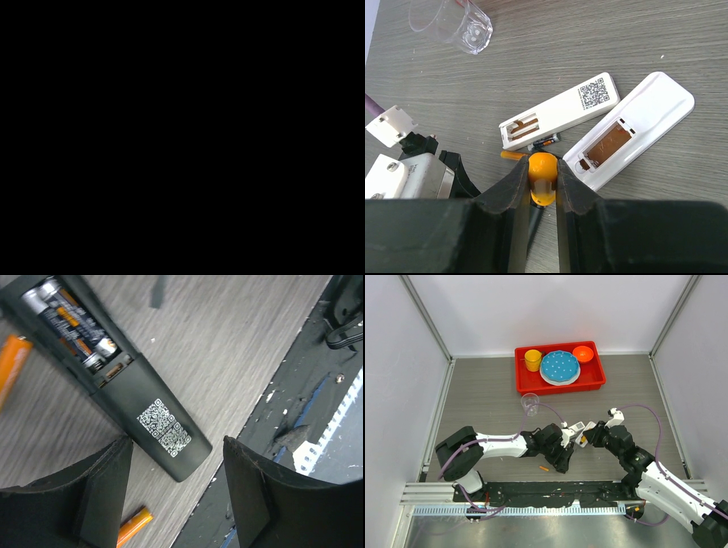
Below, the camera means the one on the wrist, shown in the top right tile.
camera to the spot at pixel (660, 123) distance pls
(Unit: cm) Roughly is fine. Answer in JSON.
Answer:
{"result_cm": 19}
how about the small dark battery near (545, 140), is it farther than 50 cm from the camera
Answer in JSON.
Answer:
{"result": false}
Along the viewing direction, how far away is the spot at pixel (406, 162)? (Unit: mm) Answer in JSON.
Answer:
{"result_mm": 130}
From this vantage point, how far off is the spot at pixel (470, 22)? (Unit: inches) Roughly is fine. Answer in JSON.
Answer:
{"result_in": 12}
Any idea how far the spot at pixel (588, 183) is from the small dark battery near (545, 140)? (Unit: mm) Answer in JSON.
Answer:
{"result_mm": 73}
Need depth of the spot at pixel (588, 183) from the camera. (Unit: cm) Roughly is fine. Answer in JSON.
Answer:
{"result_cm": 22}
